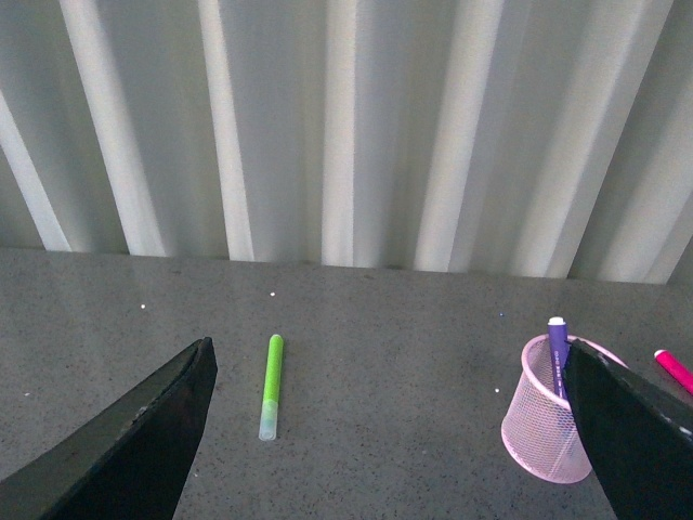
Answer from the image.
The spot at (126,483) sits 6.6 centimeters from the camera.
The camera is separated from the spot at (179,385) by 8.1 centimeters.
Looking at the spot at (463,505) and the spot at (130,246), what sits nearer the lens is the spot at (463,505).
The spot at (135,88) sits 53.9 centimeters from the camera.
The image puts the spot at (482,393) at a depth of 46.0 centimeters.
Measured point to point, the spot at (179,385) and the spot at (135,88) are 57.0 centimeters apart.
